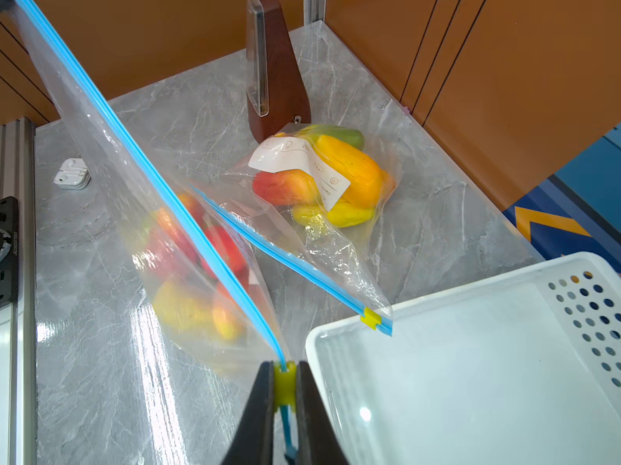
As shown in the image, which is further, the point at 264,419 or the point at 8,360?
the point at 8,360

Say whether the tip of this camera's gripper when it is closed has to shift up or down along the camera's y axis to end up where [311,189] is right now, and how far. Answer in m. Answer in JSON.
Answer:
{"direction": "up", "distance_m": 0.101}

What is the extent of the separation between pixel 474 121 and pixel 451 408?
15.38 inches

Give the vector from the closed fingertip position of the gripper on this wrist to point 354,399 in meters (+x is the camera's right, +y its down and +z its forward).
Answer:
(0.061, 0.143, 0.237)

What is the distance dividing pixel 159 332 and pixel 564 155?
1.899 ft

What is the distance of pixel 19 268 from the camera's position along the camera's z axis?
382mm

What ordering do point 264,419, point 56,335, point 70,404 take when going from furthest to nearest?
point 56,335
point 70,404
point 264,419

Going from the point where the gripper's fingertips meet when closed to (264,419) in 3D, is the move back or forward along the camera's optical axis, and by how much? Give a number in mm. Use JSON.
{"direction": "back", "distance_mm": 28}

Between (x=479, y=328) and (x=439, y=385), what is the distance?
8.9 centimetres

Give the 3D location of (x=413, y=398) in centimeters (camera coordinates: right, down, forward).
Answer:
(12.4, 18.8, 33.5)

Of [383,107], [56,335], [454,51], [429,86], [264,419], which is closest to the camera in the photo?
[264,419]

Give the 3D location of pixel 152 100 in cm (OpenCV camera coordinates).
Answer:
(-35.0, -27.2, 53.9)

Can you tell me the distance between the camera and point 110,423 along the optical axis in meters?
0.31

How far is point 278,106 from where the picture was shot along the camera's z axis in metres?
0.43

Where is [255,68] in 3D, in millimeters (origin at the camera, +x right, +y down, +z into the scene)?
(-86, -237, 391)

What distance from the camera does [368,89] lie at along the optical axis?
0.55m

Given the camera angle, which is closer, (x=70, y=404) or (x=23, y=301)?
(x=70, y=404)

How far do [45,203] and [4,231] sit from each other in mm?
71

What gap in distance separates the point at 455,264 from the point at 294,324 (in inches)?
9.87

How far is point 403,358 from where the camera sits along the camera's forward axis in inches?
13.79

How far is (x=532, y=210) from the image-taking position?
0.42 meters

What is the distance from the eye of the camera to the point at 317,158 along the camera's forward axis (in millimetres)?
332

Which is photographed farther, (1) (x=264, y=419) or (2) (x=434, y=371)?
(2) (x=434, y=371)

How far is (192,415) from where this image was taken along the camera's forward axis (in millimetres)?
318

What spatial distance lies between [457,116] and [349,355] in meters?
0.41

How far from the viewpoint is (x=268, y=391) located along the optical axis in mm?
78

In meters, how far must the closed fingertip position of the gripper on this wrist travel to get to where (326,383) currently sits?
0.28
